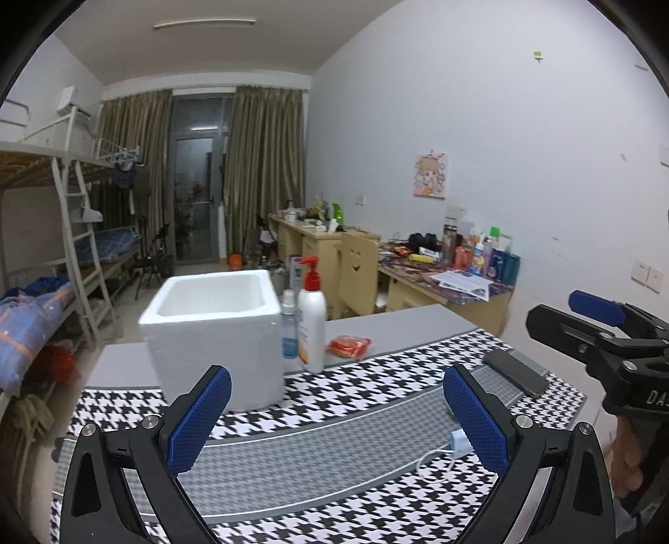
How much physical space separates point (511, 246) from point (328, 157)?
2465mm

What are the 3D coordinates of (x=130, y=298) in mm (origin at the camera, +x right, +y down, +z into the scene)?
(-2323, 78, 2223)

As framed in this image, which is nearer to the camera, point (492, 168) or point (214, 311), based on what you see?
point (214, 311)

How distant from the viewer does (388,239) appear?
2.028 meters

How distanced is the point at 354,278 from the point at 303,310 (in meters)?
0.999

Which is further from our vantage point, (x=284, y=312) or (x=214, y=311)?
(x=284, y=312)

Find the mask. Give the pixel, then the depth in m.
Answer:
[458, 442], 0.266 m

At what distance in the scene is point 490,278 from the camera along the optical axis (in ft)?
3.624

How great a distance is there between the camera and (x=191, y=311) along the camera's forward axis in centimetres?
38.9

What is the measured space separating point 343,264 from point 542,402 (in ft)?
4.098

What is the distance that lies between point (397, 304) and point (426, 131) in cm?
125.4

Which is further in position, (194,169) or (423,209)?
(194,169)

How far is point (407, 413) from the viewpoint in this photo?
35.2cm

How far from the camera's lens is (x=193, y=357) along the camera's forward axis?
0.268 metres

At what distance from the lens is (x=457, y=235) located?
127.1 cm

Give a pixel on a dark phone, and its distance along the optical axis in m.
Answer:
[517, 375], 0.408 m

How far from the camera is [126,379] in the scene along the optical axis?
0.331m

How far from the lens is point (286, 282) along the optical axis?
2.692 m

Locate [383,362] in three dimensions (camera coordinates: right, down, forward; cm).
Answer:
(9.0, 13.6, 47.9)
